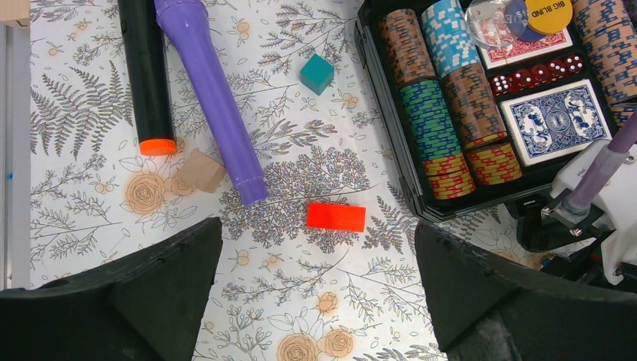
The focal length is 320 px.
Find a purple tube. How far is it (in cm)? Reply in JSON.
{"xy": [246, 177], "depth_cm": 30.3}
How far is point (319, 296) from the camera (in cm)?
31.6
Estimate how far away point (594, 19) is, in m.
0.305
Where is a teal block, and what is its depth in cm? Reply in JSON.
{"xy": [317, 71], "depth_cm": 31.6}
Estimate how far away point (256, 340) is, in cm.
31.2
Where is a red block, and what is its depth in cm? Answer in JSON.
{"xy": [337, 217], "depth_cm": 30.9}
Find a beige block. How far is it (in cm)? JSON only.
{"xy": [202, 172], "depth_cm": 30.0}
